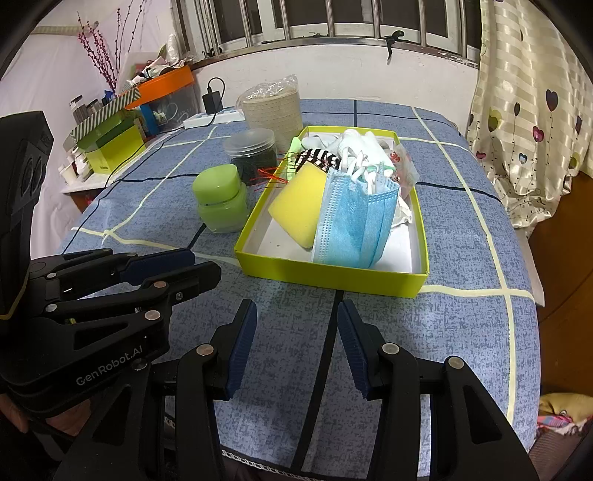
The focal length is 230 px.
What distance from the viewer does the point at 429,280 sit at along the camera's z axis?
0.171 m

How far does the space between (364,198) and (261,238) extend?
0.123 metres

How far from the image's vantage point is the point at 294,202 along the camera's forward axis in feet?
0.614

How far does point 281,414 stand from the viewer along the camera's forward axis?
0.389 ft

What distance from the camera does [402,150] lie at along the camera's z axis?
0.236m

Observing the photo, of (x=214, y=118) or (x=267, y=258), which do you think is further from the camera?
(x=214, y=118)

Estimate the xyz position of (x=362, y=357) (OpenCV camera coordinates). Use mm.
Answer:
(25, 40, 74)

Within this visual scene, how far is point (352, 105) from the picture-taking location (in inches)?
19.88

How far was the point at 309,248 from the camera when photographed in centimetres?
21.1

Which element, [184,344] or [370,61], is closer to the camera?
[184,344]

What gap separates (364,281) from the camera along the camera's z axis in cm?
16.2

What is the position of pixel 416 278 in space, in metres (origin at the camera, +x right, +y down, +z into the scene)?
(0.086, 0.022, 0.145)

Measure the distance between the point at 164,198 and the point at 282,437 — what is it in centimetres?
35.0

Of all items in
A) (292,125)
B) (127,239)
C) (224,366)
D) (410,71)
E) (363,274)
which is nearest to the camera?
(224,366)

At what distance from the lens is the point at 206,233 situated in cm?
24.7

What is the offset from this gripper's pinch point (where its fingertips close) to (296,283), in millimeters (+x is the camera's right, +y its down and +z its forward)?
(0, -8, 58)

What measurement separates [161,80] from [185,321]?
0.754m

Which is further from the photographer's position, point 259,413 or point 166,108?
point 166,108

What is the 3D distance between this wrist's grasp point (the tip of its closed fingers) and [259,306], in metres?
0.054

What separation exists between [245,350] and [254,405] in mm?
71

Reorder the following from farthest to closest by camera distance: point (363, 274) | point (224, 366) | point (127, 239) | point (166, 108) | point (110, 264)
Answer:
point (166, 108), point (127, 239), point (363, 274), point (110, 264), point (224, 366)

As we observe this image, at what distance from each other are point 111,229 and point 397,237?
0.408m

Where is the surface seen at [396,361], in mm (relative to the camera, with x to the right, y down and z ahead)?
(36, 40, 68)

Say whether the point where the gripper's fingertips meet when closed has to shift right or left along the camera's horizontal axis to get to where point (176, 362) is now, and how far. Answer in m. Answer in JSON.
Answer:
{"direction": "left", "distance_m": 0.046}

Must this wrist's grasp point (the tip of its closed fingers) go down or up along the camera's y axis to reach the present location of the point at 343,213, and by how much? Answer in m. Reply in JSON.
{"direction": "up", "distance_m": 0.059}

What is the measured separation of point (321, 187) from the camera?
0.584 ft

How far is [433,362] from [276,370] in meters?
0.104
